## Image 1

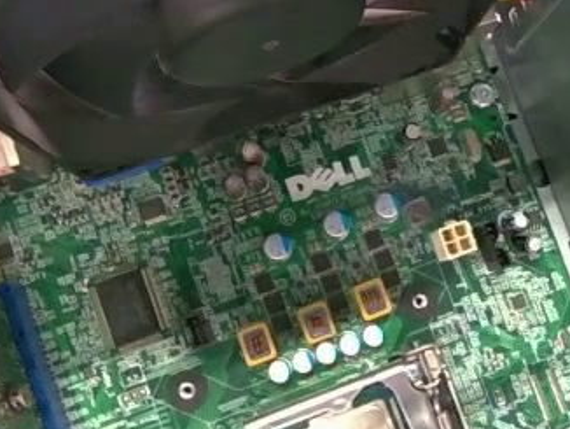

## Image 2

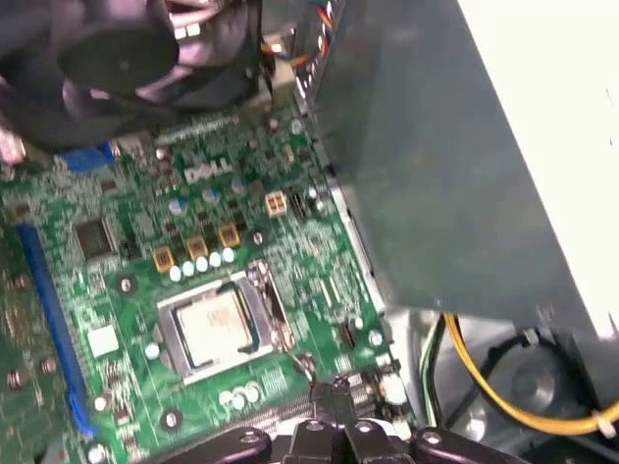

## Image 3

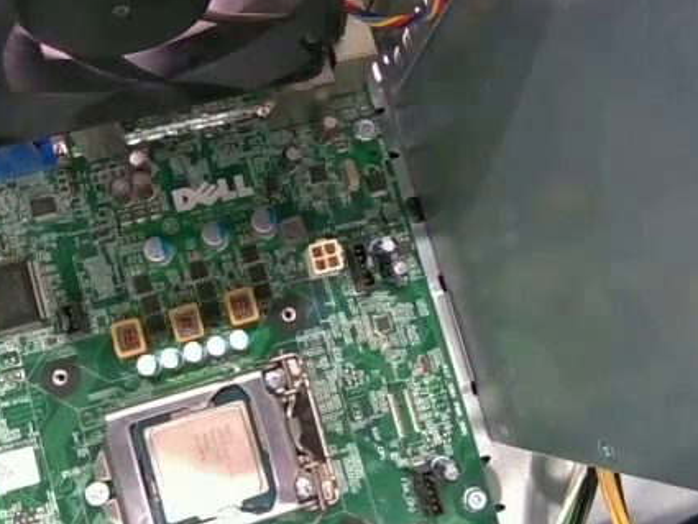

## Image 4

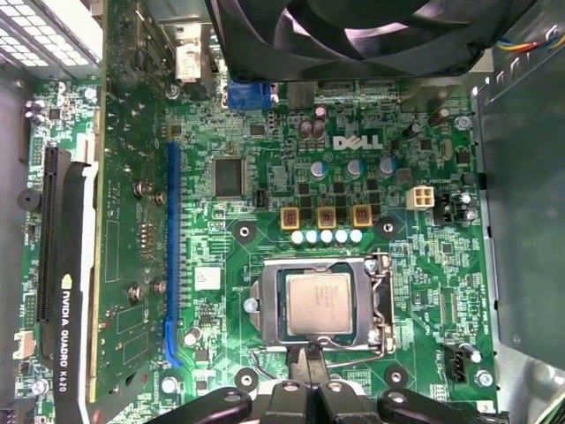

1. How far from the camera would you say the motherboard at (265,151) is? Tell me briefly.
Maybe 19.0 centimeters.
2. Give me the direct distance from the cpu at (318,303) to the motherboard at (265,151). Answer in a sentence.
I'd say 8.5 centimeters.
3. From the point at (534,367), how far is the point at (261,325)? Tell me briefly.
About 14.5 centimeters.
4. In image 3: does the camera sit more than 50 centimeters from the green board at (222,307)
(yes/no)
no
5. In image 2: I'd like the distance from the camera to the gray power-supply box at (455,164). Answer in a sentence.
The camera is 11.8 centimeters from the gray power-supply box at (455,164).
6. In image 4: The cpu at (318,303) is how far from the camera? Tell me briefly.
Looks like 17.5 centimeters.
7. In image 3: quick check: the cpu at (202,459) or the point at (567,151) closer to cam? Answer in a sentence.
The point at (567,151) is closer to the camera.
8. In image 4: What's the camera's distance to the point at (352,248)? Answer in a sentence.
The camera is 18.2 centimeters from the point at (352,248).
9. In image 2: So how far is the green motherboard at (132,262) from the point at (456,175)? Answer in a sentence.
It's about 17.2 centimeters.
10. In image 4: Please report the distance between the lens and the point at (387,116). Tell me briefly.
19.1 centimeters.
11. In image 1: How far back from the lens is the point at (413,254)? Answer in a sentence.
The depth is 21.7 centimeters.
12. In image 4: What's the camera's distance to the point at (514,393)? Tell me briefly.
About 18.1 centimeters from the camera.
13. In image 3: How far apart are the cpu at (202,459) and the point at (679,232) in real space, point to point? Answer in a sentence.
I'd say 14.7 centimeters.
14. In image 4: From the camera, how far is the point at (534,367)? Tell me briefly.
Close to 18.2 centimeters.
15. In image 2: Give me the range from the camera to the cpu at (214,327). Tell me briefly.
20.5 centimeters from the camera.
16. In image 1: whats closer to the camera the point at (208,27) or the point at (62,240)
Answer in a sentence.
That would be the point at (208,27).
